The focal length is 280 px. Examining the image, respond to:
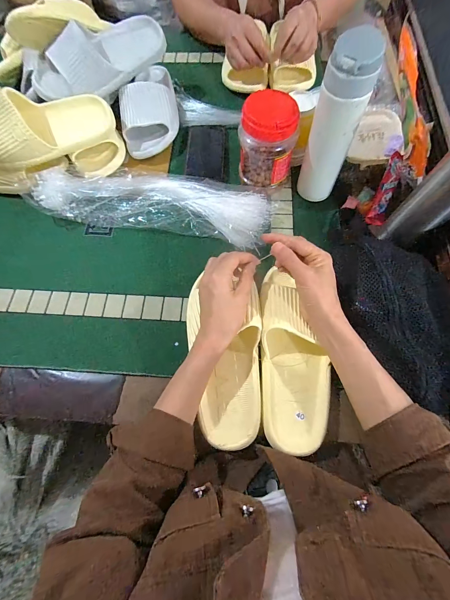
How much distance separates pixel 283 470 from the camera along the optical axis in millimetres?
338

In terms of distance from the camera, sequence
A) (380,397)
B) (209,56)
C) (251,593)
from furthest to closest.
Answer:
(209,56)
(380,397)
(251,593)

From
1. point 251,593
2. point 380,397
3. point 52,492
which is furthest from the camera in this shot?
point 52,492

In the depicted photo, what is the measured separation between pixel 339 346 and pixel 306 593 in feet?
0.729

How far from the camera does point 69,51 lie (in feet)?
1.658

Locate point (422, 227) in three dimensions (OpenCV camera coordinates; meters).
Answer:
(0.296, -0.109, 0.415)

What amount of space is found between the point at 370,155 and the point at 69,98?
0.546m

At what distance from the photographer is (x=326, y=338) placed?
347 millimetres

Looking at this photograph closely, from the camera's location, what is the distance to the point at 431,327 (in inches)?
16.14

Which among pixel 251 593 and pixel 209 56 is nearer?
pixel 251 593

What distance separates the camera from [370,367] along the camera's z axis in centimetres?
32.0

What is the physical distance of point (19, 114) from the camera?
1.529 ft

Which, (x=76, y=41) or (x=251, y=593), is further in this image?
(x=76, y=41)

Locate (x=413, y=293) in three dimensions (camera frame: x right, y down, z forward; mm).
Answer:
(292, -10, 428)

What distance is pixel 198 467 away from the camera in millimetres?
368

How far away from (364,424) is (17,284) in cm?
56.3

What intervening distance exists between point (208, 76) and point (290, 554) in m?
0.863

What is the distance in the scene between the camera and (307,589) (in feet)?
0.631

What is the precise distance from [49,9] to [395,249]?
0.731m

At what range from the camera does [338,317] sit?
0.336 metres

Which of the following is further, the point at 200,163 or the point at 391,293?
the point at 200,163

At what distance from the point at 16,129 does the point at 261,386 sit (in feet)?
1.880

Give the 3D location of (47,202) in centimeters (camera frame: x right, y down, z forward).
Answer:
(-30.9, -17.1, 49.3)
